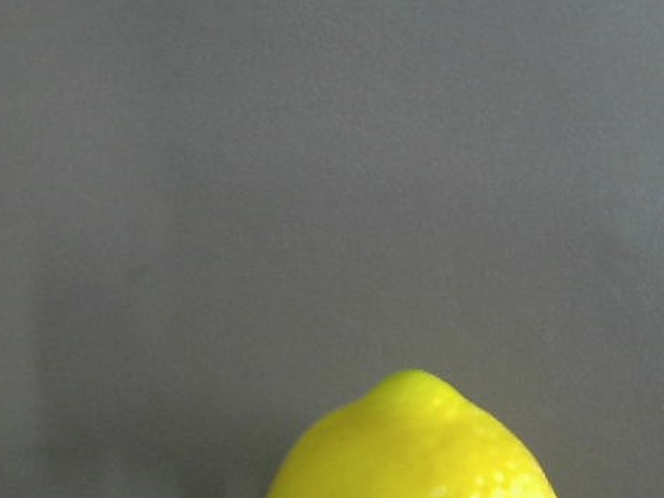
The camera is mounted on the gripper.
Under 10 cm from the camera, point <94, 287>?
no

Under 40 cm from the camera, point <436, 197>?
yes

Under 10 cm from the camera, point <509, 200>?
no

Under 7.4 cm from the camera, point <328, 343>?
no

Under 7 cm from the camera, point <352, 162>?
no

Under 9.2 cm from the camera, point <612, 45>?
no

